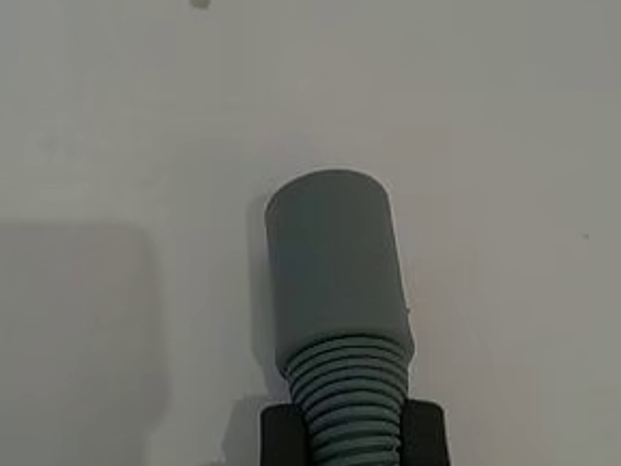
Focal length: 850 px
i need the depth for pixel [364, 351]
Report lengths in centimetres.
16.5cm
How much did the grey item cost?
The photo can't show its price.
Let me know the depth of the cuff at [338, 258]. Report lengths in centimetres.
17.5cm
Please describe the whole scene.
A grey ribbed hose with a smooth, rounded end piece comes up from the bottom of the picture, between two dark gripper fingers. Behind it is a plain, pale surface with soft shadows to the left. The lighting is dim, and there are a couple of small marks on the surface.
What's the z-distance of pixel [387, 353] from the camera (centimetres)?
16.6cm
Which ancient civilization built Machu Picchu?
The Inca.
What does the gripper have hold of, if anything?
It appears to be holding a grey ribbed hose with a smooth end piece between its two dark fingers.
